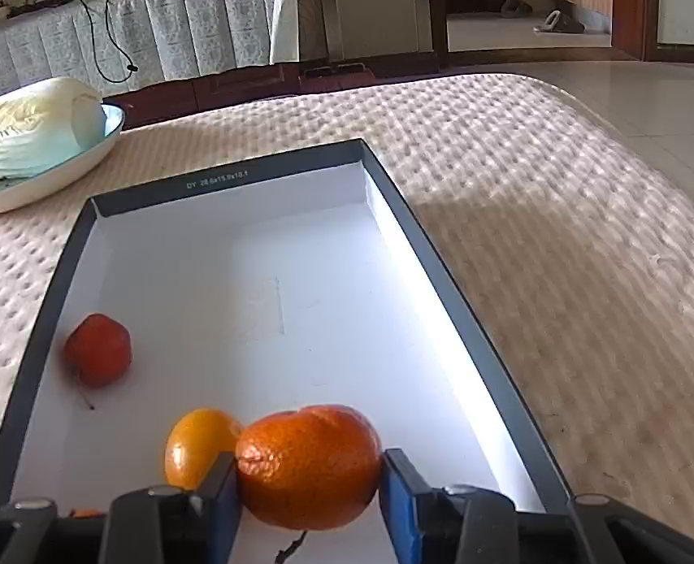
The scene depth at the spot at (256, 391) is 24.8 centimetres.
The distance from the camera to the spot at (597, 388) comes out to 23.0 centimetres.
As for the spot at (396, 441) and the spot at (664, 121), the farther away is the spot at (664, 121).
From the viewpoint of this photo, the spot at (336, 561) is 17.9 centimetres away.
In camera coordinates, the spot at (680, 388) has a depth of 22.3 centimetres.
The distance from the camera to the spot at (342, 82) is 195.1 centimetres.
